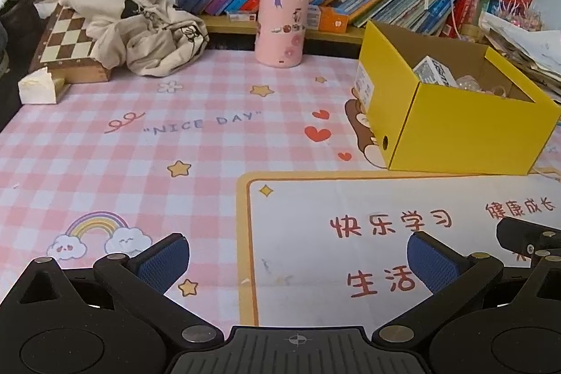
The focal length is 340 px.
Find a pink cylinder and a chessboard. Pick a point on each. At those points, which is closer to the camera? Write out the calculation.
Pink cylinder: pixel (283, 19), depth ≈ 51.3 cm
Chessboard: pixel (68, 46), depth ≈ 43.3 cm
Compare the depths: 43.3 < 51.3
Answer: chessboard
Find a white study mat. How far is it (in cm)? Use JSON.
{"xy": [389, 204], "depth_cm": 34.6}
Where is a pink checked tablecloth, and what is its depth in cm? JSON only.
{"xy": [118, 150], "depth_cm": 35.4}
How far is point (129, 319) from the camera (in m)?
0.06
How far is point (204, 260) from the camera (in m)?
0.27
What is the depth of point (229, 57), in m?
0.58
